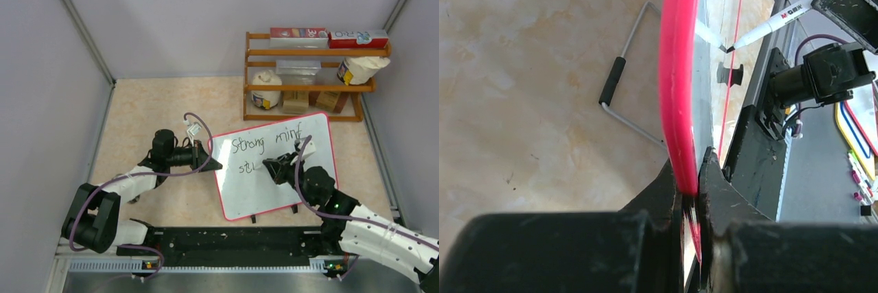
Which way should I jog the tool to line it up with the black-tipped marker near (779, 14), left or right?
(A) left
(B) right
(B)
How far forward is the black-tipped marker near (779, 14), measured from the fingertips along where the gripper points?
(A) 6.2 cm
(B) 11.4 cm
(B)
